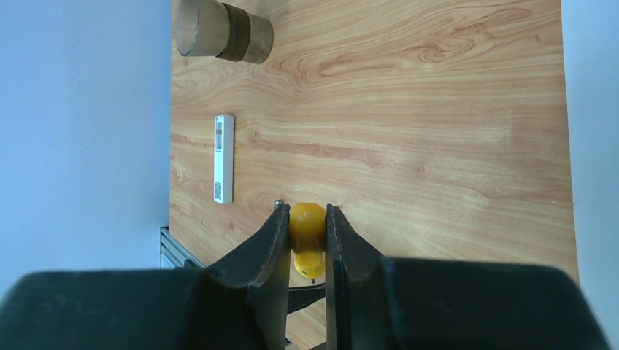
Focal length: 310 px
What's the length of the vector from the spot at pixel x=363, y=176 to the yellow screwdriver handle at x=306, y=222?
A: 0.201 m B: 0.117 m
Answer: A
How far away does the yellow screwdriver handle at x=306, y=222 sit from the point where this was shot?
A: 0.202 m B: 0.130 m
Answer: B
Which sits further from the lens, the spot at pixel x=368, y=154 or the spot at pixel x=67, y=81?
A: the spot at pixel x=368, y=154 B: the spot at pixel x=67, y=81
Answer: B
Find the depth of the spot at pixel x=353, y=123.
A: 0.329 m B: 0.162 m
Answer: A
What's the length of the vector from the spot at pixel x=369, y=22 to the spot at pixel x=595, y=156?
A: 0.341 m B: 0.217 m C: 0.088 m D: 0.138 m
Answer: B
